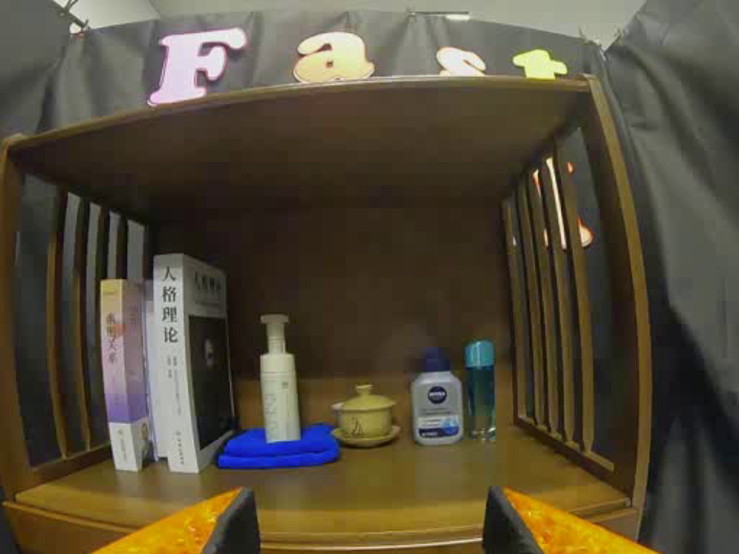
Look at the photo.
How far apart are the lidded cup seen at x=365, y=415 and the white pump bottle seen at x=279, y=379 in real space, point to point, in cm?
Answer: 11.3
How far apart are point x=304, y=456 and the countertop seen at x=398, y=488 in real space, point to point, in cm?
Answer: 12.6
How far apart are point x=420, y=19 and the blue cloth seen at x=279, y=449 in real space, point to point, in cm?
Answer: 163.1
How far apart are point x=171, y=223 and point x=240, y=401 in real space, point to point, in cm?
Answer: 32.9
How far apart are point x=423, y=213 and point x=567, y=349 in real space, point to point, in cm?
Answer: 33.6
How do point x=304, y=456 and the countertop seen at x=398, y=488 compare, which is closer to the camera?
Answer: countertop seen at x=398, y=488
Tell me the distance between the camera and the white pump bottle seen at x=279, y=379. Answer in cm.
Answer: 54.6
